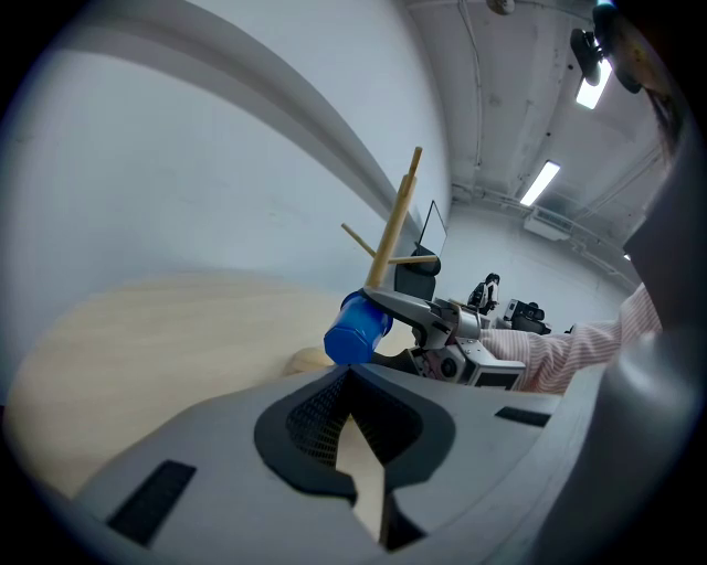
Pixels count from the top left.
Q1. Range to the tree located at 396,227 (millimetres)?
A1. 213 mm.

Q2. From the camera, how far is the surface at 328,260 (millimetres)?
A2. 1050 mm.

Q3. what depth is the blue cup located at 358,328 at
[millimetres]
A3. 149 mm.

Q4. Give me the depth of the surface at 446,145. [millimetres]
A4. 1870 mm.

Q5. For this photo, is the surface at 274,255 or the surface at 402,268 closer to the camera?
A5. The surface at 274,255.

